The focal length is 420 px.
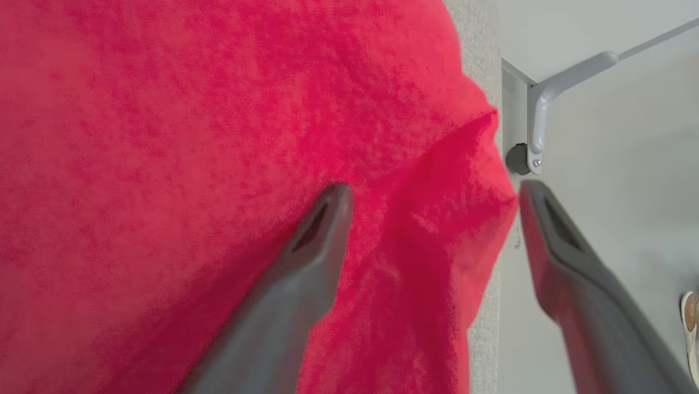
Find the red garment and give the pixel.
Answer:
[85,110]

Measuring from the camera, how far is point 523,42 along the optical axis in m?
0.717

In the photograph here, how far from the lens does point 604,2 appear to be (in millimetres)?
600

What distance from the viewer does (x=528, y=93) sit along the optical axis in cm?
83.3

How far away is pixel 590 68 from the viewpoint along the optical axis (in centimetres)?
72.5
